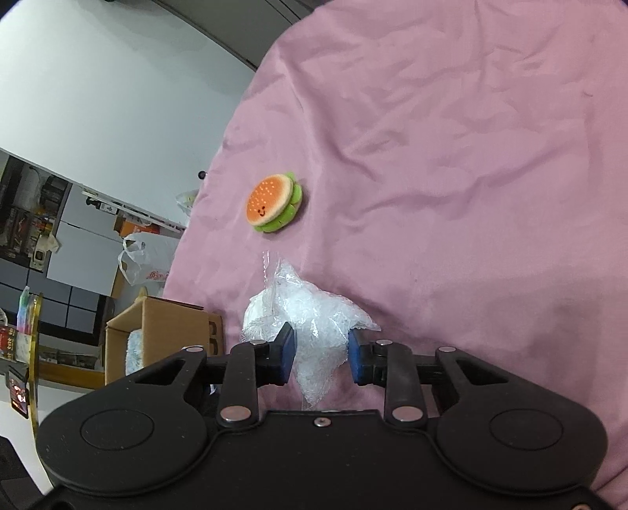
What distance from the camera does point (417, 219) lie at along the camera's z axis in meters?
0.185

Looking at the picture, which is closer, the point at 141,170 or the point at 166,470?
the point at 166,470

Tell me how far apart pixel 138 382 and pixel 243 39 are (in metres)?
1.515

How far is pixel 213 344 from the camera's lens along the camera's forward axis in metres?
0.278

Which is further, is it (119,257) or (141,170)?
(119,257)

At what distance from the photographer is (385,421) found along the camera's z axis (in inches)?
2.20

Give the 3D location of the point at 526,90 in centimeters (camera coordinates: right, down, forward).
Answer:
(14.7, -12.1, 14.6)

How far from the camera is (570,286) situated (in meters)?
0.110

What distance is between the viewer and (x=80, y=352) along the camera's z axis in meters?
2.069

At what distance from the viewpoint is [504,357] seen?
0.410 ft

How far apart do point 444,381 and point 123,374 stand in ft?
1.265

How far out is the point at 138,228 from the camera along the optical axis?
1.614 meters

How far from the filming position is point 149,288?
161.0 centimetres

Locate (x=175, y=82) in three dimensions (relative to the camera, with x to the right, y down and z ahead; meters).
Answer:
(-0.674, -0.808, 1.045)

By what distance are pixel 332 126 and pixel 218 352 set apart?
0.253 metres

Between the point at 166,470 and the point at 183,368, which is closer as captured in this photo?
the point at 166,470

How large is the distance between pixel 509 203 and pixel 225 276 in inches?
11.01
